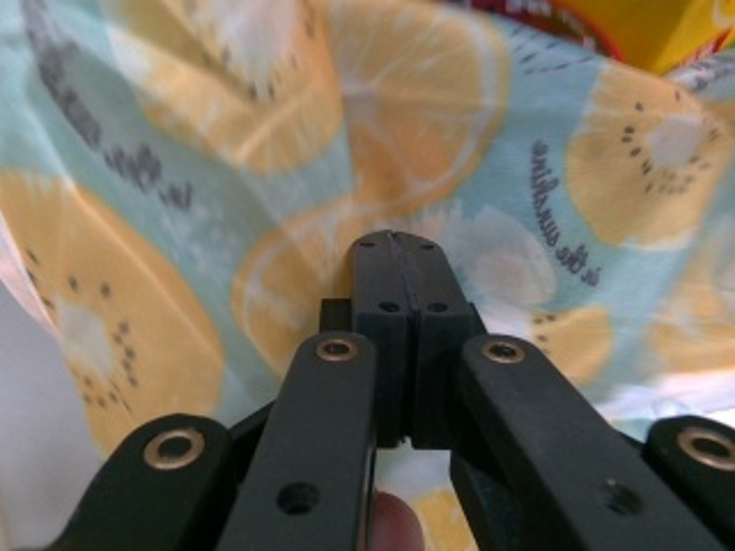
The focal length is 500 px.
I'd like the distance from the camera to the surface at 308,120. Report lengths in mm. Around 109mm.
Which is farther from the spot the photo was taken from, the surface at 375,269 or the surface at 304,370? the surface at 375,269
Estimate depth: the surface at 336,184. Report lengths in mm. Close to 116mm.
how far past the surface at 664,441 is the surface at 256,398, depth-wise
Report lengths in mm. Just about 52mm.
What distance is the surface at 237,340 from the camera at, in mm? About 110mm.
